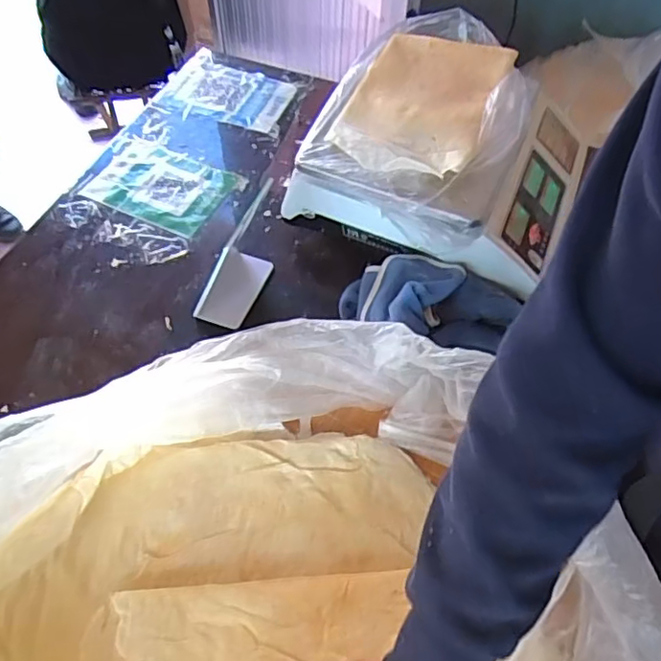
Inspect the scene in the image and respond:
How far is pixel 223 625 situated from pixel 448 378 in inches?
11.46

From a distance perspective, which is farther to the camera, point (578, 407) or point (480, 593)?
point (480, 593)

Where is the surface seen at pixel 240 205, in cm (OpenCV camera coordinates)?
(-11.9, -16.8, 80.8)

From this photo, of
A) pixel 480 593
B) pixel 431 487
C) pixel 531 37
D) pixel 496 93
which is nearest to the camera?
pixel 480 593

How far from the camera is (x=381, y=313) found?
0.646m

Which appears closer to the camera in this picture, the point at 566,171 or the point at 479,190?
the point at 479,190

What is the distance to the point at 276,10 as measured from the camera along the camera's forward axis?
1631mm

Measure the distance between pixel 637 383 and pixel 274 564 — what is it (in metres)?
0.361

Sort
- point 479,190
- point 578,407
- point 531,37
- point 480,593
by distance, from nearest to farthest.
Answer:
point 578,407 → point 480,593 → point 479,190 → point 531,37

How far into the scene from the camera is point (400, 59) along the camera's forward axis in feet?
2.572

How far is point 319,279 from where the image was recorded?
75.4 cm

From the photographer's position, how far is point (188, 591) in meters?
0.514

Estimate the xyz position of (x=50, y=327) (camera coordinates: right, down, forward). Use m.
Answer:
(-0.320, -0.004, 0.697)

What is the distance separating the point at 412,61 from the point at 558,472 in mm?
622

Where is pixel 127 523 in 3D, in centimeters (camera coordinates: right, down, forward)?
(-18.3, 17.6, 54.7)

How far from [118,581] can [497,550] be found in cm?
34.1

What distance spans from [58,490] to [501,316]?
0.472m

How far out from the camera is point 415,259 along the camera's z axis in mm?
699

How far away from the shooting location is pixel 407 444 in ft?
1.981

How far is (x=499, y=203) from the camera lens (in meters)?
0.670

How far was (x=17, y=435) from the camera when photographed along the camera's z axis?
518 mm

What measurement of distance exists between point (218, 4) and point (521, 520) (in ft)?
5.987

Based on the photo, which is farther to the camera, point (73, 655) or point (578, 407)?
point (73, 655)
